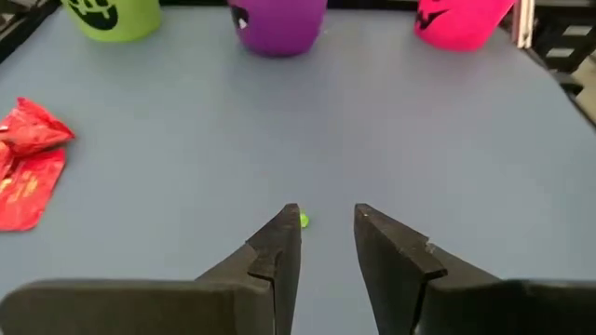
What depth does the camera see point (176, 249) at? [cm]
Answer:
About 23.7 centimeters.
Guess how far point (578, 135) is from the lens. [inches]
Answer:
Depth: 13.2 inches.
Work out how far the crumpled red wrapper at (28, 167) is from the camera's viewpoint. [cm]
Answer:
Around 27.1 centimeters.
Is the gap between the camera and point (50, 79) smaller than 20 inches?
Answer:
yes
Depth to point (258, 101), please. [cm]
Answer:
The depth is 35.2 centimeters.
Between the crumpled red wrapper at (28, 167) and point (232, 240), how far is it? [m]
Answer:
Roughly 0.203 meters.
